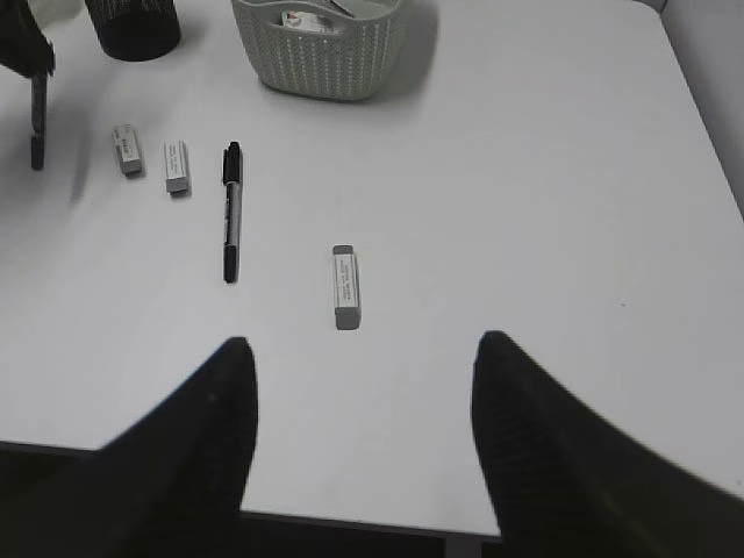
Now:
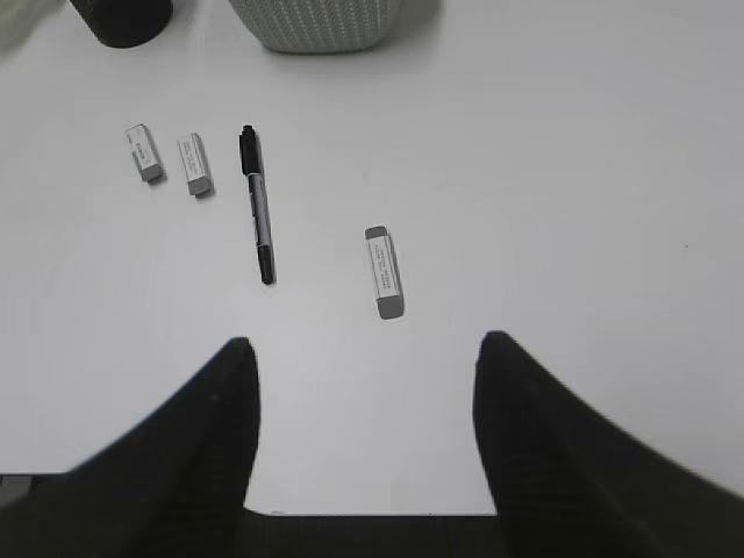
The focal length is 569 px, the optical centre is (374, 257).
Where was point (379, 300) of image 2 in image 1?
[338, 310]
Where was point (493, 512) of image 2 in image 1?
[424, 524]
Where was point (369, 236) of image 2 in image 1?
[335, 252]
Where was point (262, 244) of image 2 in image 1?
[229, 244]
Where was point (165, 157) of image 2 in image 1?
[147, 156]
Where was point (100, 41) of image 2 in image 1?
[104, 50]
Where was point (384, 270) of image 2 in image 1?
[346, 283]
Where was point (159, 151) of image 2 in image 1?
[143, 150]
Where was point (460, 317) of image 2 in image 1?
[413, 337]
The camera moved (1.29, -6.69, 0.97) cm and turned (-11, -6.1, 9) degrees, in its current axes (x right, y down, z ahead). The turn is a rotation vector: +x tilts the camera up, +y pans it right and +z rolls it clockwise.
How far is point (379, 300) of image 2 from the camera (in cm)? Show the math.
Same point in image 1: (338, 310)
Lens distortion: small
Without the rotation = (338, 310) rotated by (11, 6.1, -9) degrees = (399, 201)
Shift in y = 201 - 300 = -99 px
Pixels from centre = 201 - 257 = -56 px
Depth = (focal length × move down - pixels from centre × move ahead) / shift = (569 × (-6.69) - (-56) × 0.97) / (-99) = (-3806.61 - (-54.32)) / (-99) = -3752.29 / (-99) = 37.9 cm
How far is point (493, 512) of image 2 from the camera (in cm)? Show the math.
Same point in image 1: (424, 524)
Lens distortion: small
Without the rotation = (424, 524) rotated by (11, 6.1, -9) degrees = (512, 389)
Shift in y = 389 - 512 = -123 px
Pixels from centre = 389 - 257 = 132 px
Depth = (focal length × move down - pixels from centre × move ahead) / shift = (569 × (-6.69) - 132 × 0.97) / (-123) = (-3806.61 - 128.04) / (-123) = -3934.65 / (-123) = 32.0 cm
